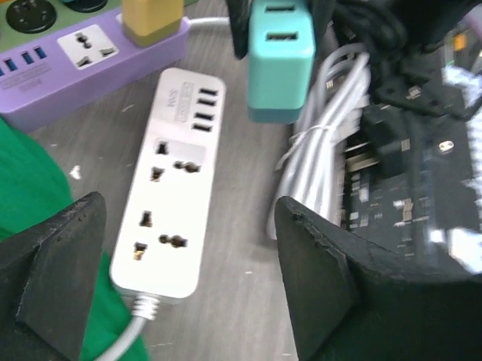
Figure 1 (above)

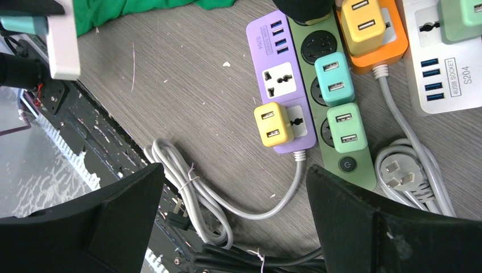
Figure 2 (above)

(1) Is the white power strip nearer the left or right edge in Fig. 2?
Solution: Right
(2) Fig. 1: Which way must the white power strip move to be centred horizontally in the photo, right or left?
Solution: Right
